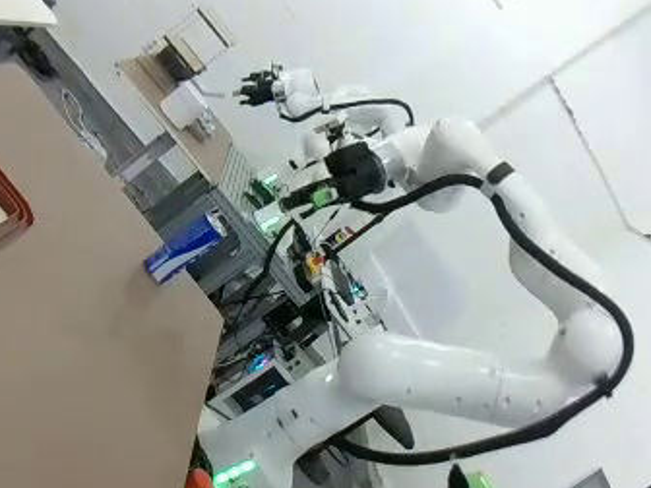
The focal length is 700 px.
Prompt: Give me the range from the camera to the spot at (529,55).
A) 4.34m
B) 7.55m
Response: A

Prompt: Okay, the spot at (185,275) versus the spot at (545,97): which one's closer to the camera?
A) the spot at (545,97)
B) the spot at (185,275)
Response: B

Prompt: What's the depth to the spot at (644,293)?
A) 4.10m
B) 2.30m
Response: A

Prompt: Would you say the spot at (407,270) sits under 2m away from the camera?
A) No
B) Yes
Response: A

